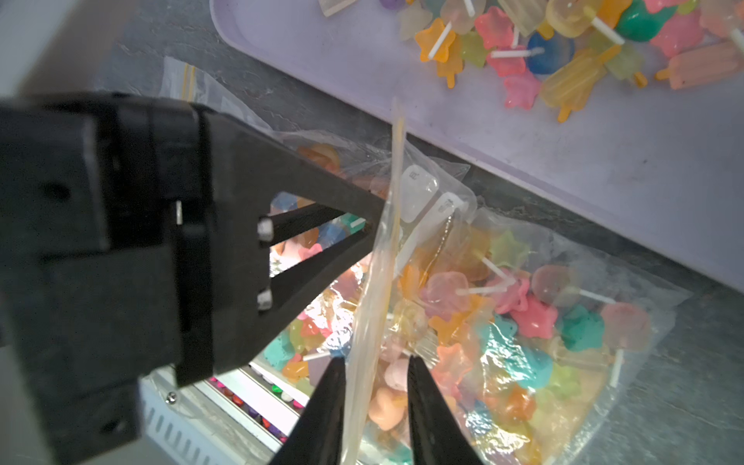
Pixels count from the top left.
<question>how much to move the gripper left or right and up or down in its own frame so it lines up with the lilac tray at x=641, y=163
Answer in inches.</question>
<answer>5.5 in to the right, then 2.2 in up</answer>
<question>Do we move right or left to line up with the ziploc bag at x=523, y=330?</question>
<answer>right</answer>
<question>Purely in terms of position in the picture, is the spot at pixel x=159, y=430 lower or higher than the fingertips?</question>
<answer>lower</answer>
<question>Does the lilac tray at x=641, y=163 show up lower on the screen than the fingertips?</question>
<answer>no</answer>
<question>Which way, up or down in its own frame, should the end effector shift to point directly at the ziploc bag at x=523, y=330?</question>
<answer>down</answer>
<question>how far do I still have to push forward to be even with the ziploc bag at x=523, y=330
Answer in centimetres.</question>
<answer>4.1 cm</answer>
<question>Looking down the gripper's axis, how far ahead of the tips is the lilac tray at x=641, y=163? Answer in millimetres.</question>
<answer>74 mm</answer>
